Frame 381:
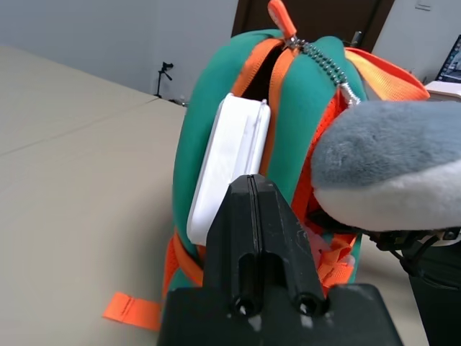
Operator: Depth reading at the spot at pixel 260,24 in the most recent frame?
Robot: 6.8 feet
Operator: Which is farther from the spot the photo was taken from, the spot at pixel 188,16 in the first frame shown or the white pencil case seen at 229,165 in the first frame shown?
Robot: the spot at pixel 188,16 in the first frame shown
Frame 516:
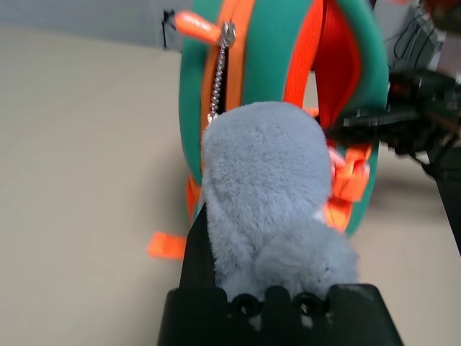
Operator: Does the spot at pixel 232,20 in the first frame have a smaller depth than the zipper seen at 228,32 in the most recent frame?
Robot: no
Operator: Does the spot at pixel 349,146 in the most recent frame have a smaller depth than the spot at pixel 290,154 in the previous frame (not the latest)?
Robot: no
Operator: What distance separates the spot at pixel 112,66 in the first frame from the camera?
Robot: 6.5 feet
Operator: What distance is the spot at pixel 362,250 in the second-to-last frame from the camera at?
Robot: 1.4 feet
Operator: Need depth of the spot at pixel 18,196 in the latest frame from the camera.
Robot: 1.1 feet
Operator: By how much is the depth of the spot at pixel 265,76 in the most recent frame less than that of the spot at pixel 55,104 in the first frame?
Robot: 1.4 feet
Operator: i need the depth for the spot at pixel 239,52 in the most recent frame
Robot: 0.5 feet
